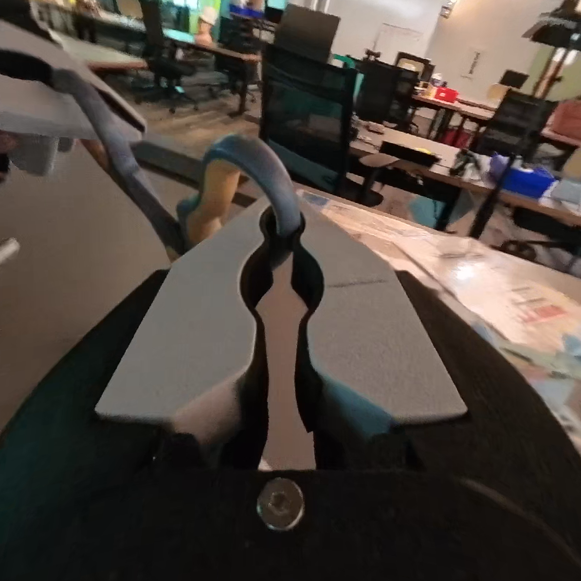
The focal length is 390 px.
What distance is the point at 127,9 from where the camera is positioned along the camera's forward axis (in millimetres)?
4293

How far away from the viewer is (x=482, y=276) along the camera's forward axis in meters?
0.639

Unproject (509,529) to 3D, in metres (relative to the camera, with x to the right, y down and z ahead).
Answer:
(0.027, 0.028, 0.053)

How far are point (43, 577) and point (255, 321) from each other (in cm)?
4.8

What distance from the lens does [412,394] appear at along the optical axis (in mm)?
71

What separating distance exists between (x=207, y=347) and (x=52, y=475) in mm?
30

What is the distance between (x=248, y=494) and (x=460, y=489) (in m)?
0.028

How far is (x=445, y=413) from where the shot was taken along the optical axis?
69mm

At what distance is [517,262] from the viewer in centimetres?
71.4

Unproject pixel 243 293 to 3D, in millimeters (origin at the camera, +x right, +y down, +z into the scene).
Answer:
(-11, 0, 92)

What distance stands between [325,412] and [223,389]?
0.020 m

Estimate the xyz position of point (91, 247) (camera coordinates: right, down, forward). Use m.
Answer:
(-0.241, -0.056, 0.468)

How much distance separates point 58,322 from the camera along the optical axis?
0.370m

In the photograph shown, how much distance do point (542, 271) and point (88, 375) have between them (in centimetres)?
80.6

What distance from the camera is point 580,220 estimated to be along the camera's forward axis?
161.5cm

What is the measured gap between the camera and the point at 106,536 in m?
0.052

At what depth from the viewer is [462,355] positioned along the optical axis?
78 mm
